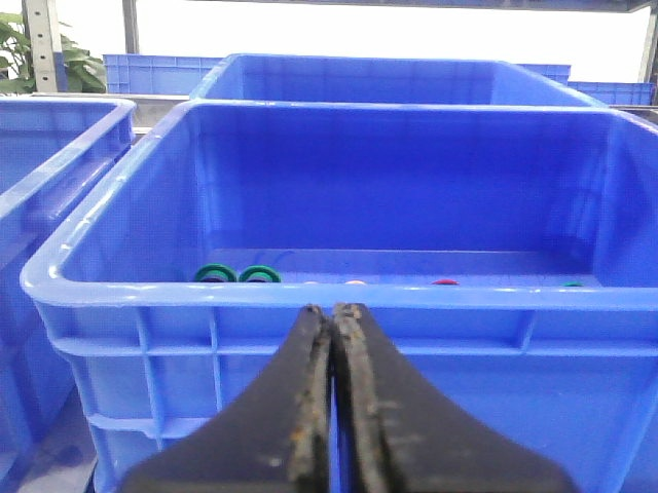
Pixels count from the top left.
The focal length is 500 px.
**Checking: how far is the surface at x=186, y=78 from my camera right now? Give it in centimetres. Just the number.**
143.0

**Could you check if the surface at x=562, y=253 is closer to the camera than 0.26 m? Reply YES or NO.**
NO

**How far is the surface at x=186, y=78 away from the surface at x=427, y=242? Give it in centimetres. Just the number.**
110.7

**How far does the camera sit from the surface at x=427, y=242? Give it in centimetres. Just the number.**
54.8

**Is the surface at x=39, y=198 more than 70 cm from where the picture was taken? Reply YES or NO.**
NO

